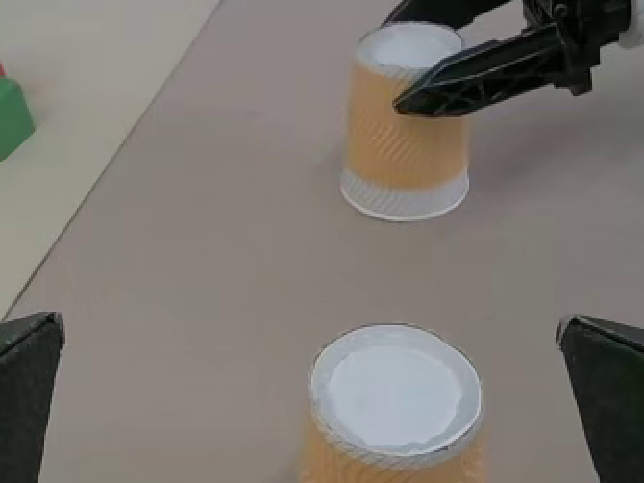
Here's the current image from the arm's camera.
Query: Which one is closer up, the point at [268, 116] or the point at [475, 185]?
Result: the point at [475, 185]
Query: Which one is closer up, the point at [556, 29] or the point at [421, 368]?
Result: the point at [421, 368]
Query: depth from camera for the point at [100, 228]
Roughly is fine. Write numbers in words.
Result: four hundred thirty-one millimetres
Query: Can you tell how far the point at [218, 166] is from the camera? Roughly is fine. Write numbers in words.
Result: four hundred seventy-two millimetres
